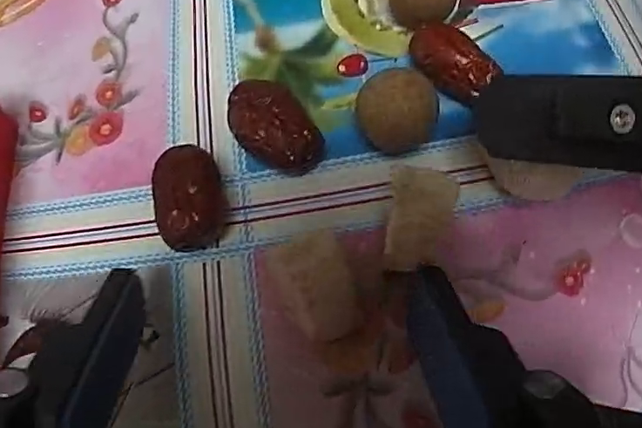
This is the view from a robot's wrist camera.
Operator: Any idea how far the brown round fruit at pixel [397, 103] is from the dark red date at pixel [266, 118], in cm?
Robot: 3.3 centimeters
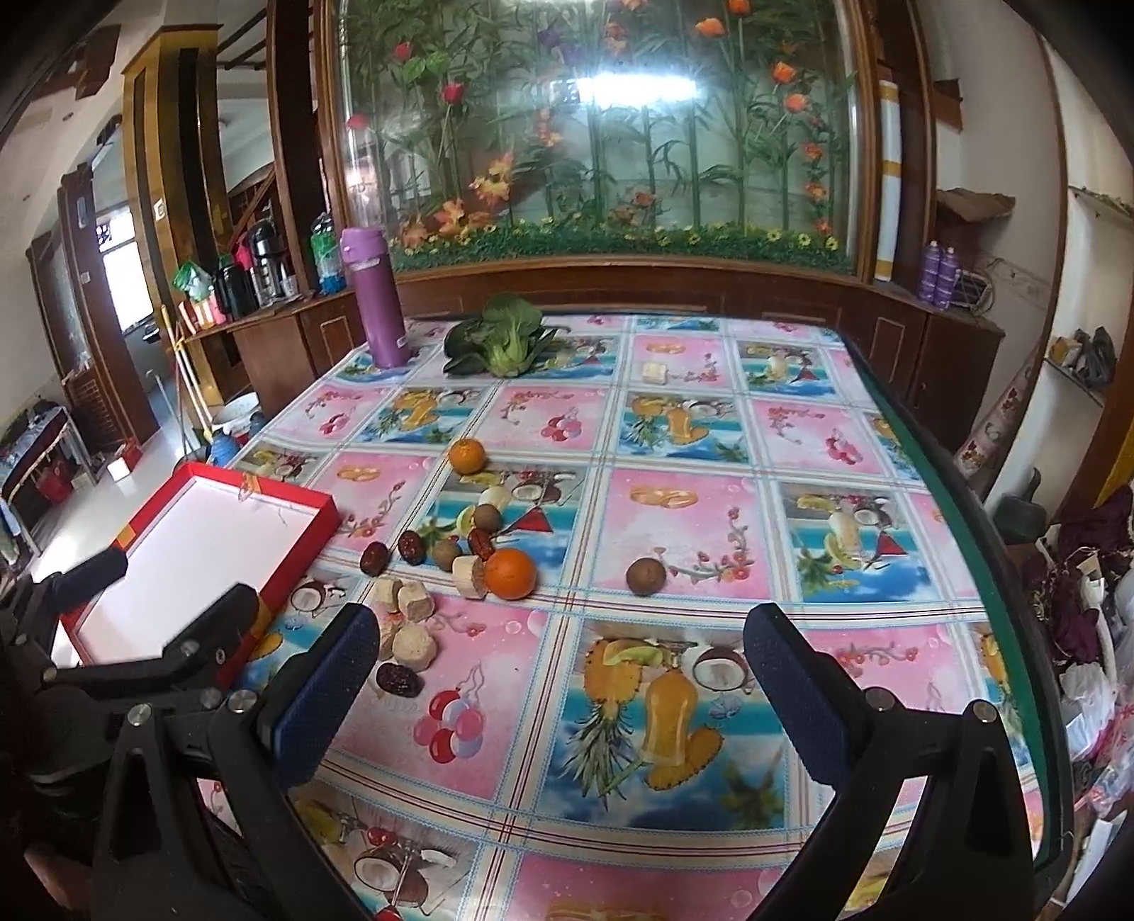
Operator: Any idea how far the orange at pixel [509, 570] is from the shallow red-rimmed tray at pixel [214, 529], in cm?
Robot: 32.1 centimeters
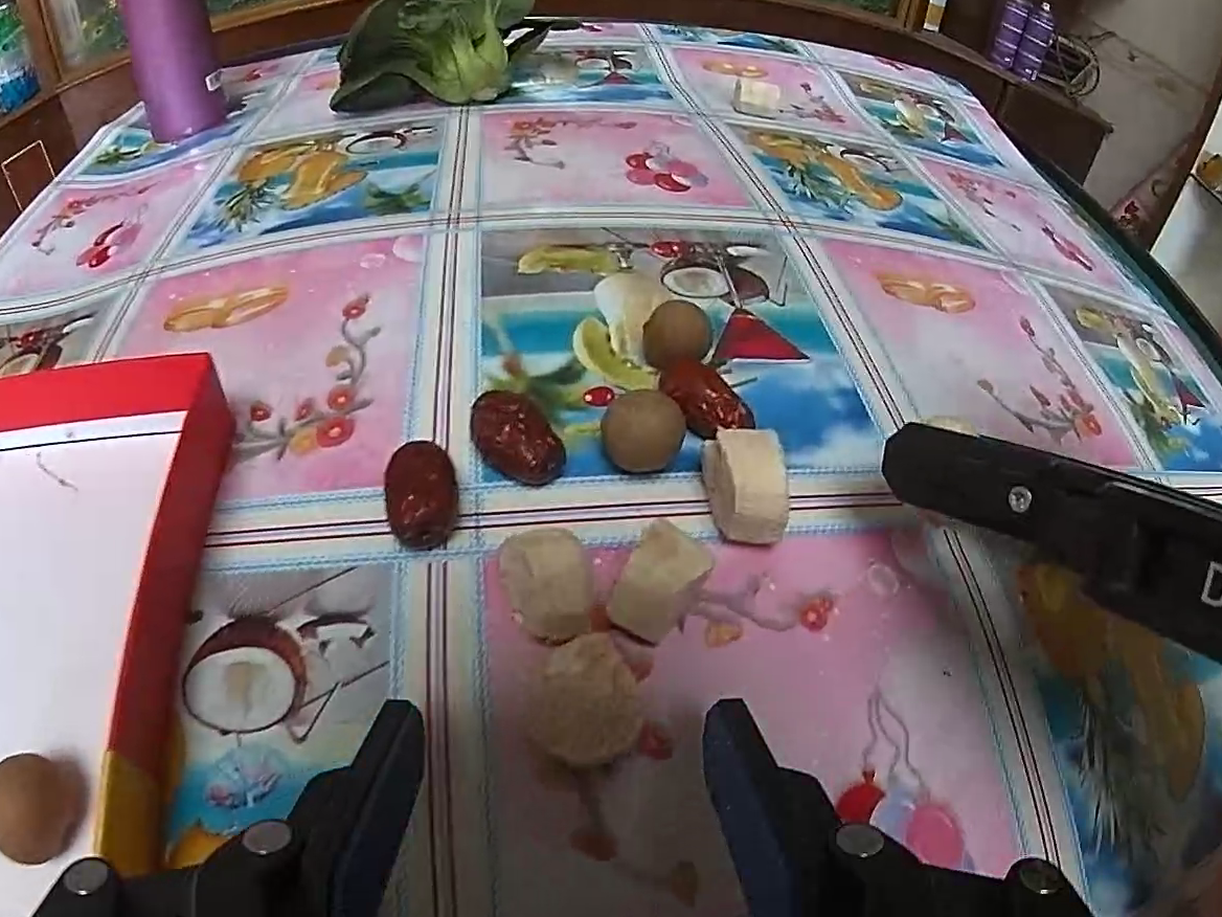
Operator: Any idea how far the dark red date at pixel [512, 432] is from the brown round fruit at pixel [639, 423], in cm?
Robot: 3.2 centimeters
